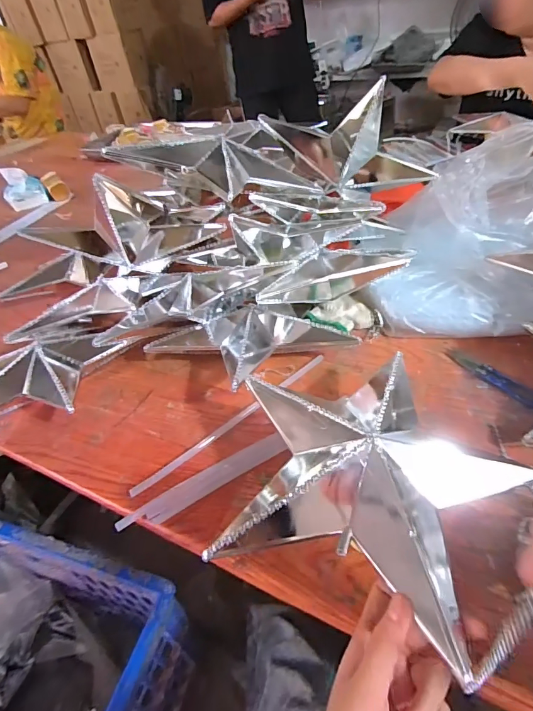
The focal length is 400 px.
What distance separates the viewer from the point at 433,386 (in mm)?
477

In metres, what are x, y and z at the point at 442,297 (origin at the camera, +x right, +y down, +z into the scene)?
(0.229, -0.076, 0.513)

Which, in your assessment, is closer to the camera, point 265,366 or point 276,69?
point 265,366

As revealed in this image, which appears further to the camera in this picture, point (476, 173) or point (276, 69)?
point (276, 69)

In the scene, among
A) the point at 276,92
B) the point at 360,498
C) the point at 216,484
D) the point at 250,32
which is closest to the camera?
the point at 360,498

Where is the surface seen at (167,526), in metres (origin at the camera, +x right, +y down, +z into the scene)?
(-0.092, 0.159, 0.397)

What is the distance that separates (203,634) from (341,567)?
761mm

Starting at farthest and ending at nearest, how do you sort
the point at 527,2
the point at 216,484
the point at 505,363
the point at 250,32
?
1. the point at 250,32
2. the point at 527,2
3. the point at 505,363
4. the point at 216,484

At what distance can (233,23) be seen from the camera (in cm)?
191.0

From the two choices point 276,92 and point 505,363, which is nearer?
point 505,363

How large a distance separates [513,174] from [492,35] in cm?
93.7

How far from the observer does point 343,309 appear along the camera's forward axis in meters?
0.572

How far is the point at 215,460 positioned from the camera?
43.9cm

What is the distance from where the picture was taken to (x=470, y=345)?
53.6cm

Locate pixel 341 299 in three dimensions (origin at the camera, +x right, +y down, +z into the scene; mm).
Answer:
(111, -83, 586)

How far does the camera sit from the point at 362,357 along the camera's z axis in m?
0.528

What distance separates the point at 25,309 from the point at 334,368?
0.547m

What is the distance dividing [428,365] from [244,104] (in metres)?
2.284

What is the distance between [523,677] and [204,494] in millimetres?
279

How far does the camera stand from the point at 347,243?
645 mm

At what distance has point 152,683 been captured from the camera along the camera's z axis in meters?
0.714

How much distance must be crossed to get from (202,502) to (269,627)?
0.421 m

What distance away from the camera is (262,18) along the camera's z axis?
73.66 inches
